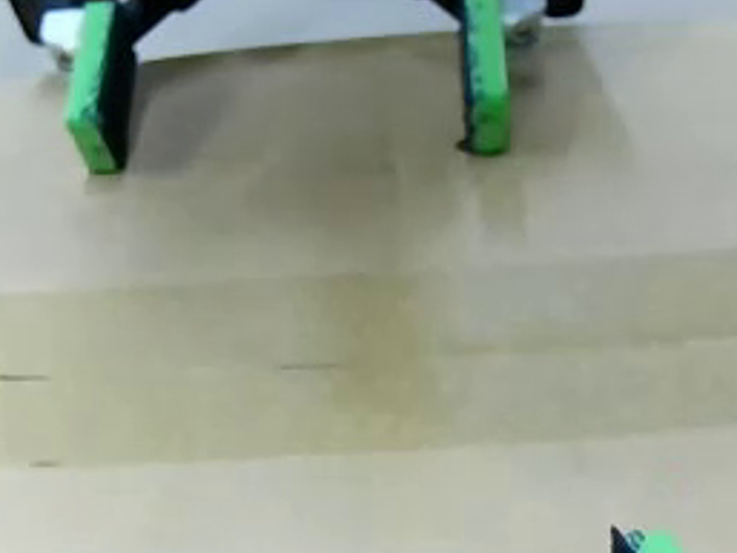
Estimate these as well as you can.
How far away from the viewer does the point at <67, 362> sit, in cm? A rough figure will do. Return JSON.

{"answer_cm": 19}

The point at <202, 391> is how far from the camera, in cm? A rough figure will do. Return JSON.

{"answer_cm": 19}

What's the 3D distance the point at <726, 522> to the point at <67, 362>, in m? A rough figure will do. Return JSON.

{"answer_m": 0.12}

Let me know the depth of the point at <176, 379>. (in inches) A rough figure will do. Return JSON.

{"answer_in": 7}

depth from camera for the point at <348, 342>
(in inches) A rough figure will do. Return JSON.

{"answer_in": 8}

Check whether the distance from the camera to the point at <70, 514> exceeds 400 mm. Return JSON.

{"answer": false}

